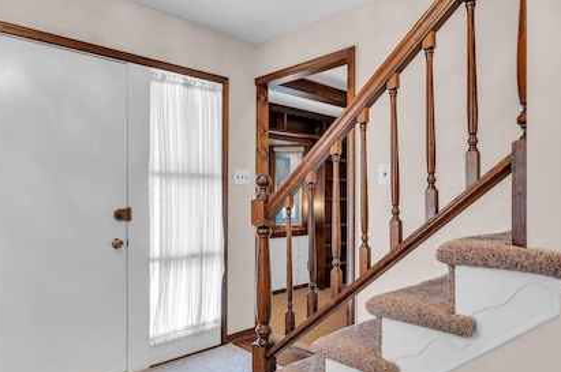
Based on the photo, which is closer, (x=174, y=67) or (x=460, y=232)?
(x=460, y=232)

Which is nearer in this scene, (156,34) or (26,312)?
(26,312)

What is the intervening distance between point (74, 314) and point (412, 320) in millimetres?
1897

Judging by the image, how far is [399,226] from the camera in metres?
1.67

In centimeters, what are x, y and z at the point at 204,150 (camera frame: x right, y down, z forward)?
(-57, -26, 299)

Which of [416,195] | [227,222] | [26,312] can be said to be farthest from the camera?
[227,222]

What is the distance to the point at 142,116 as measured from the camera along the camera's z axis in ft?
8.59

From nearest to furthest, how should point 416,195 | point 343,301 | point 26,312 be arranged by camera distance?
point 343,301 < point 26,312 < point 416,195

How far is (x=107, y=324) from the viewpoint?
2418 millimetres

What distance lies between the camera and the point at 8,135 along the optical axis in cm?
206

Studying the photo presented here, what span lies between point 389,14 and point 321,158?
142 centimetres

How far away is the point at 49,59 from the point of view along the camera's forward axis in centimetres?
223

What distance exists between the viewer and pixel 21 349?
2.06 metres

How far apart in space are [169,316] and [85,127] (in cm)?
138

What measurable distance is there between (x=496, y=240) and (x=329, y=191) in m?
4.17

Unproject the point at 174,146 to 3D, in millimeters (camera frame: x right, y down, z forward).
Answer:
(-745, -272, 2799)

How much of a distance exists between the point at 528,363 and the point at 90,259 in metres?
2.16

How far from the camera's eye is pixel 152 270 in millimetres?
2675

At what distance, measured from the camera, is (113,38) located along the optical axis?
2511mm

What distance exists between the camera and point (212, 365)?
2.72m

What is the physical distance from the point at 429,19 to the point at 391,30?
128 centimetres

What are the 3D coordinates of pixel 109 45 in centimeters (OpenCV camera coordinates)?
(-107, -87, 249)

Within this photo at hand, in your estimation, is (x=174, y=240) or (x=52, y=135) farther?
(x=174, y=240)
